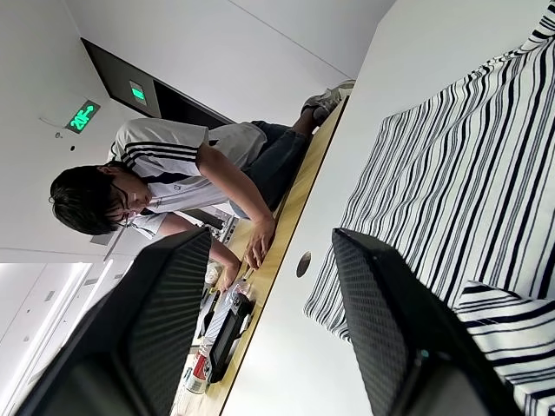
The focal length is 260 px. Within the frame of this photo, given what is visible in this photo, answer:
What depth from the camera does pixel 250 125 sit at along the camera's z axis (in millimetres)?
1170

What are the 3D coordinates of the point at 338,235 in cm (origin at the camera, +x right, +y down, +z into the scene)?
(2.2, 1.0, 9.3)

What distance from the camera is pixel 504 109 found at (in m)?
0.216

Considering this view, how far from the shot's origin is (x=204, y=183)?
0.985 meters

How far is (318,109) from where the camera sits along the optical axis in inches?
38.26

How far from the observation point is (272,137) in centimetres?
113.1

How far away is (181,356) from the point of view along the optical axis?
7.5cm

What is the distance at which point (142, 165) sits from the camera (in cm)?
90.1

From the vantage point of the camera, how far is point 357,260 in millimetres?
74

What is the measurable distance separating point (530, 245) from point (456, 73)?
258mm

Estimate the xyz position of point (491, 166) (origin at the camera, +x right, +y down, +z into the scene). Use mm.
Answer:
(163, -32, 203)

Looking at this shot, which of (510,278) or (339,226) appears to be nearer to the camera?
(510,278)

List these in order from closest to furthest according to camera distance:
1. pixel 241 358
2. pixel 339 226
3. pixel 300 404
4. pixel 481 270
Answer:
pixel 481 270 → pixel 300 404 → pixel 339 226 → pixel 241 358

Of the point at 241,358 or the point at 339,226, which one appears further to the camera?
the point at 241,358

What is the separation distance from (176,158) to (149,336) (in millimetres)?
880

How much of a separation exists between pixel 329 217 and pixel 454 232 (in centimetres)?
25.4

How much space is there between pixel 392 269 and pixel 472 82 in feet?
0.990

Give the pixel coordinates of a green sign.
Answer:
[82, 116]
